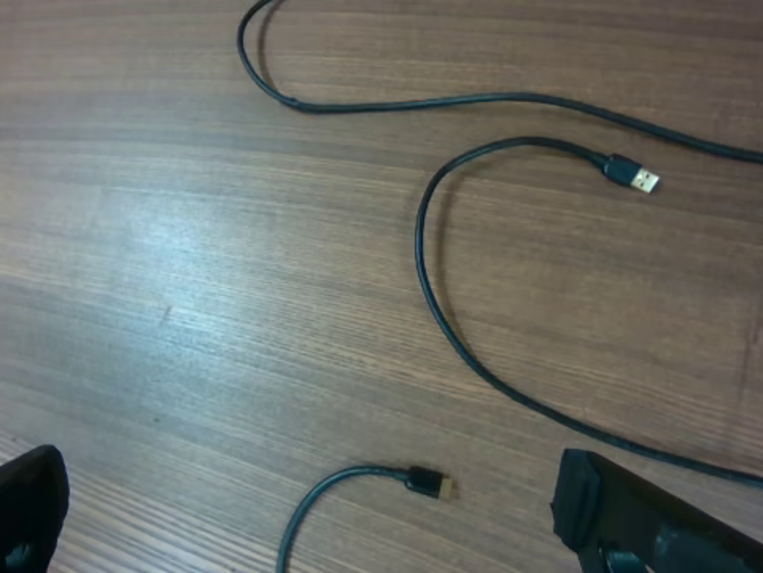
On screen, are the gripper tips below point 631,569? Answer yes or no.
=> no
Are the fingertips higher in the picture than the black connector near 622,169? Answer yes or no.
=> no
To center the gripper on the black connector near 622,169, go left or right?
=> right
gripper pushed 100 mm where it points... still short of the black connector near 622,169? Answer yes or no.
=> yes
